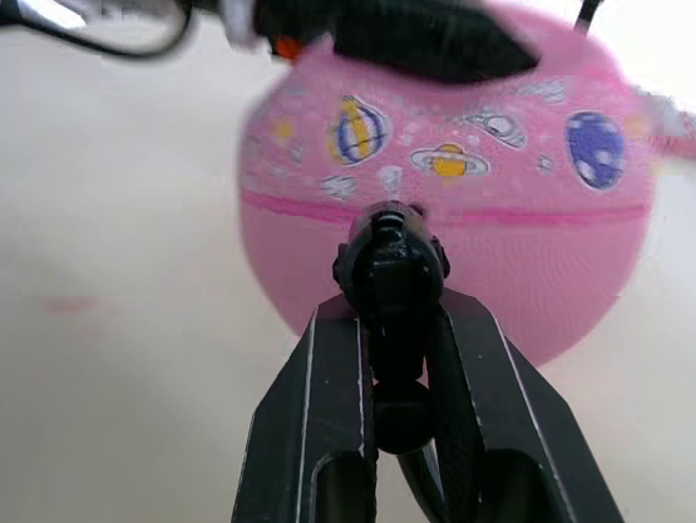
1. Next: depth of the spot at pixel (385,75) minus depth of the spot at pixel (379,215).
approx. 7.7 cm
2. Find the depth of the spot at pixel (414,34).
approx. 16.5 cm
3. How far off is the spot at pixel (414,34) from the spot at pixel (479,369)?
approx. 13.4 cm
